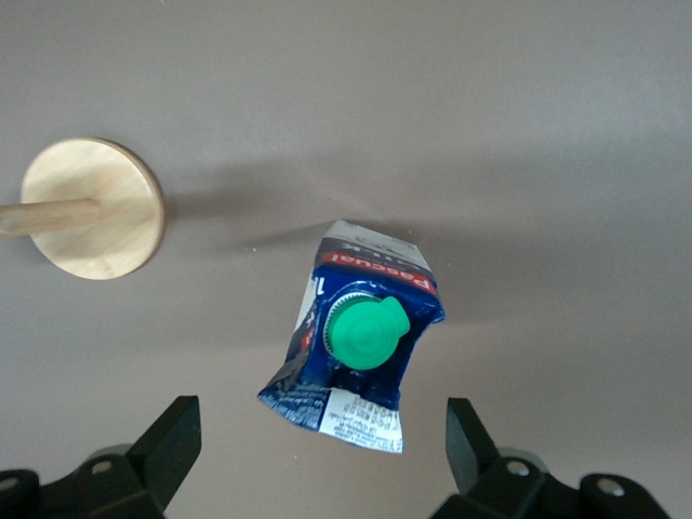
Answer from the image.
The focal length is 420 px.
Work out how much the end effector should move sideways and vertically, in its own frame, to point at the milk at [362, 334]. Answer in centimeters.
1.6 cm right / 3.4 cm up

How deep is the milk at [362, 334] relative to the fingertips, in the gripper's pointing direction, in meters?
0.006 m

